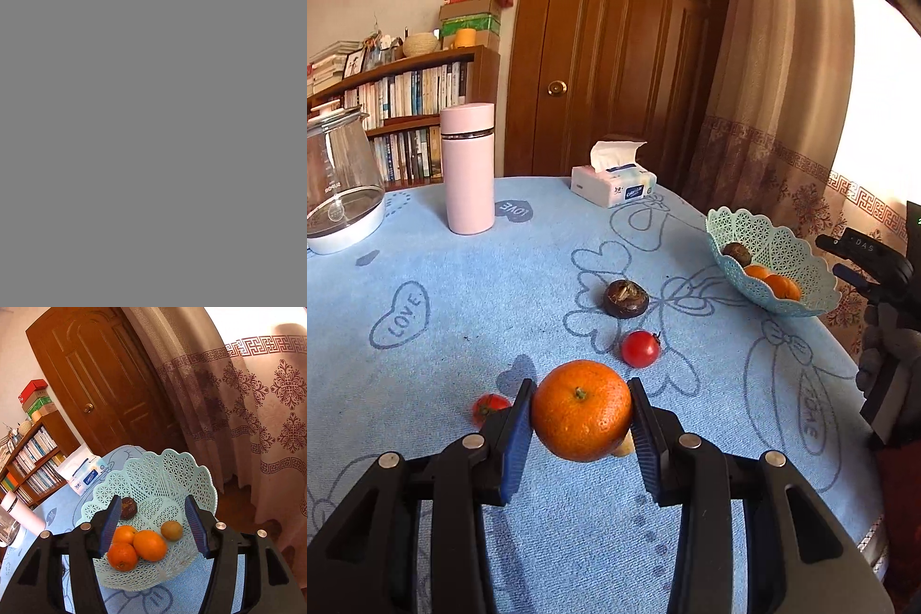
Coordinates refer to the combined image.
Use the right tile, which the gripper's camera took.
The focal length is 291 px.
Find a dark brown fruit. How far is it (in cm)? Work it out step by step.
Location: (625, 297)
Opposite edges: (603, 294), (647, 305)
Apparent size = sqrt((647 - 603)^2 + (305 - 294)^2) = 45 px
True size ≈ 4.2 cm
Depth = focal length * true size / apparent size = 291 * 4.2 / 45 = 27.2 cm
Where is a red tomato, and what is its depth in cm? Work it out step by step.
Location: (640, 349)
Opposite edges: (619, 349), (661, 349)
Apparent size = 661 - 619 = 42 px
True size ≈ 3.2 cm
Depth = focal length * true size / apparent size = 291 * 3.2 / 42 = 22.2 cm
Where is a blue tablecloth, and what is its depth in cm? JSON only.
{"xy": [404, 377], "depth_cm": 18.6}
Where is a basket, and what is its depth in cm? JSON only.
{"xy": [792, 257], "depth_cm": 36.2}
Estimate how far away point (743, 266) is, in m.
0.35
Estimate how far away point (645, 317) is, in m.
0.27
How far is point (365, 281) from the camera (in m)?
0.25
